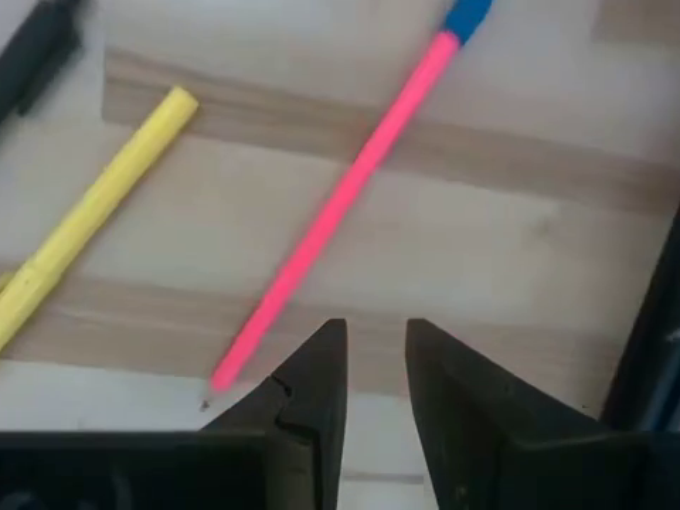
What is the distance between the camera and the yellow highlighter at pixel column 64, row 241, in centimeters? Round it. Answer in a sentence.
The camera sees the yellow highlighter at pixel column 64, row 241 at a depth of 15 centimeters.
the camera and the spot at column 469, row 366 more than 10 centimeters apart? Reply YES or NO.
NO
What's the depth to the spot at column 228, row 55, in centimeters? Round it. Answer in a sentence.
Seen from the camera, the spot at column 228, row 55 lies at a depth of 15 centimeters.
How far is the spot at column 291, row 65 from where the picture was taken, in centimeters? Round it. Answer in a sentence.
Looking through the camera, the spot at column 291, row 65 is about 15 centimeters away.
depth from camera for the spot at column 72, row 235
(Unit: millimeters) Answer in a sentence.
The spot at column 72, row 235 has a depth from the camera of 151 millimeters.
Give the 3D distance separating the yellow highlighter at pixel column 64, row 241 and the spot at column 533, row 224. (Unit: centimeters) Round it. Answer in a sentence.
Between the yellow highlighter at pixel column 64, row 241 and the spot at column 533, row 224, the distance is 17 centimeters.
